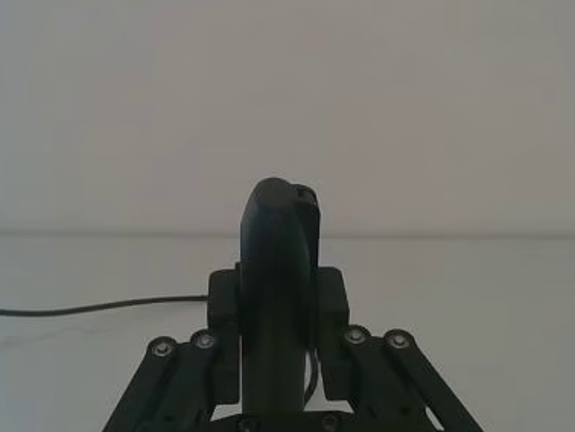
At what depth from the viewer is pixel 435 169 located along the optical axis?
535mm

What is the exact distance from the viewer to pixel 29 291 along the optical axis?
54.5 centimetres

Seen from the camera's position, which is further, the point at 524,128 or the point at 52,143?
the point at 52,143

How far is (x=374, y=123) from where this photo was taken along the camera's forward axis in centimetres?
53.0

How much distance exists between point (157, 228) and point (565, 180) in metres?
0.405

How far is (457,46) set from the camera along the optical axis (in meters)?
0.478

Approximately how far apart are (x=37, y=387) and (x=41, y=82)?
13.34 inches

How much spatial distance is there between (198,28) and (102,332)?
27.7 cm

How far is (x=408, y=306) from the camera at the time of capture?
44.0cm

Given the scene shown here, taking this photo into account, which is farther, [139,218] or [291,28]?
[139,218]

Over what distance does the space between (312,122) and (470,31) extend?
155 mm

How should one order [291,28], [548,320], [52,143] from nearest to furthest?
[548,320]
[291,28]
[52,143]

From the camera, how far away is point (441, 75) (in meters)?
0.493

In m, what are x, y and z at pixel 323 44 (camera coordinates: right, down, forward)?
(0.030, -0.147, 0.507)

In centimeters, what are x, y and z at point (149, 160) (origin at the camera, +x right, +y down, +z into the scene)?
(-14.4, -5.8, 61.7)

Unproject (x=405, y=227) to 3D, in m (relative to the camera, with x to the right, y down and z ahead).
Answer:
(0.109, 0.010, 0.568)

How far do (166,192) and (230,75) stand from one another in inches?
6.11

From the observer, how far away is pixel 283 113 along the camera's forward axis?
0.547 meters

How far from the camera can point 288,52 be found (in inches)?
20.38

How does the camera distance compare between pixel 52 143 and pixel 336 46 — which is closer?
pixel 336 46

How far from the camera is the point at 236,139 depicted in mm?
575

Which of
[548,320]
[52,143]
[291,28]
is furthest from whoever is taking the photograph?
[52,143]

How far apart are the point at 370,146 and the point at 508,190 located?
4.88 inches
